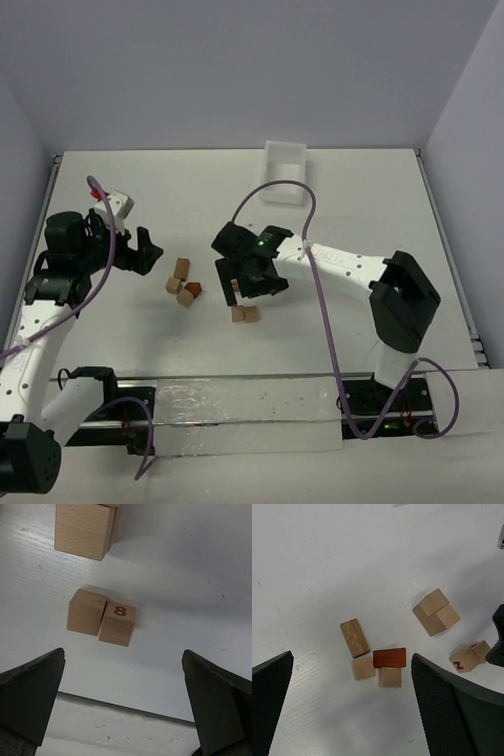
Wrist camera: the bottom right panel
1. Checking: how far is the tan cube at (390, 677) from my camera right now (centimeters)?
31.2 centimeters.
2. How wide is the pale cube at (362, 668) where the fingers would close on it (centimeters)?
3.3 centimeters.
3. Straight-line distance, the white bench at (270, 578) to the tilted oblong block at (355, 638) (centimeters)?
18.2 centimeters.
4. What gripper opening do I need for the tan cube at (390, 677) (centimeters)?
3.5 centimeters.
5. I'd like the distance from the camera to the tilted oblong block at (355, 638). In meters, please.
0.335 meters.
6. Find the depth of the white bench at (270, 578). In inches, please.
14.0 inches.
